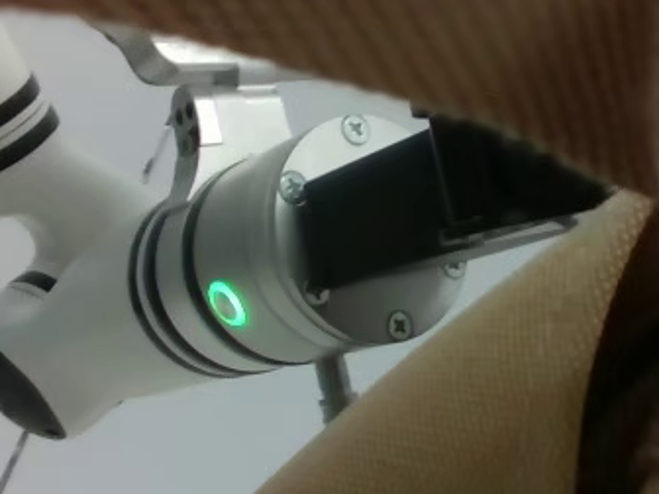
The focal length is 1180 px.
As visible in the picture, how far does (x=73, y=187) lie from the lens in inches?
15.07

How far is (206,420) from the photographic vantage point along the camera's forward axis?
781mm

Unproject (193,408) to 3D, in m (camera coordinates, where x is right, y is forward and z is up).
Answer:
(-0.088, 0.779, -0.105)

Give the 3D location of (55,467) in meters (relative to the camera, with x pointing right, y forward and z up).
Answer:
(-0.170, 0.761, -0.139)

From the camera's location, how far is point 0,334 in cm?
38.5

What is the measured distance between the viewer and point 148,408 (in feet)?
2.54

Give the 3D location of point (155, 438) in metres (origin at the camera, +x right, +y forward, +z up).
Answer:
(-0.111, 0.774, -0.123)

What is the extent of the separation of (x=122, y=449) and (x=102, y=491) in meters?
0.03

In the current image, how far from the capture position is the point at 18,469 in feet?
2.48

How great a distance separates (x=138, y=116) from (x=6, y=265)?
0.396 feet

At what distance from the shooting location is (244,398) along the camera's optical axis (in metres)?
0.79

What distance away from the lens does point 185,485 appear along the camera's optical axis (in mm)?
779

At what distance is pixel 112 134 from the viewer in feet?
2.49

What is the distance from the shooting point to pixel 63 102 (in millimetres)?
752
